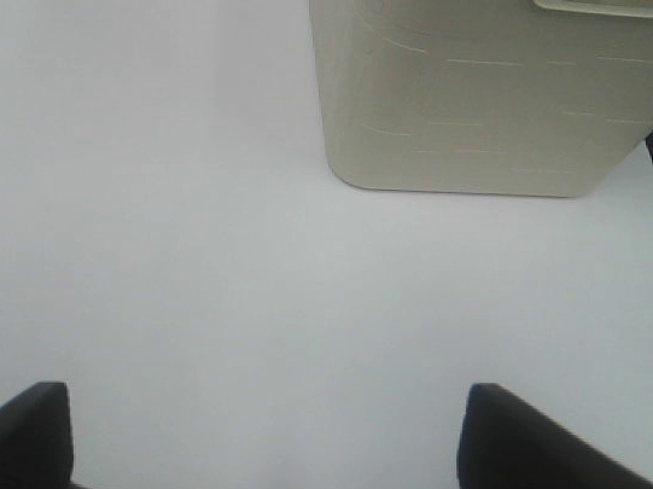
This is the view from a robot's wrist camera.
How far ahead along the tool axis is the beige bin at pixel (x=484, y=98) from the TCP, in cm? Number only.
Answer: 27.4
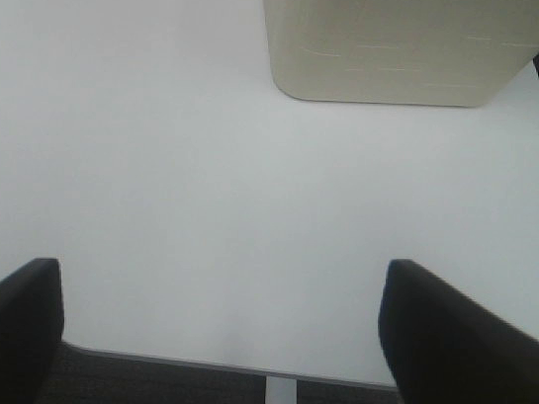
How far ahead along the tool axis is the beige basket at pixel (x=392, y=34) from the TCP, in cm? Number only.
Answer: 28.0
